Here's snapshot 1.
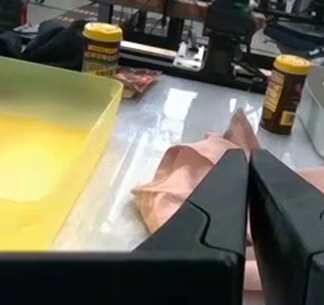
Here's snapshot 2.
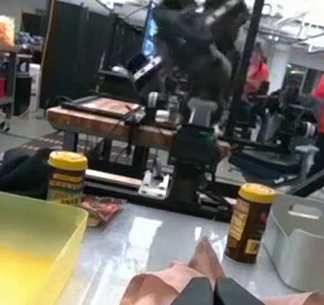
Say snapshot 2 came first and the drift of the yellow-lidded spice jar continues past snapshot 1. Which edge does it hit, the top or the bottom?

the top

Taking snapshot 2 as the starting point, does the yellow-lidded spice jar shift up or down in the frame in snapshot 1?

up

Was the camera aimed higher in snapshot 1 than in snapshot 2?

no

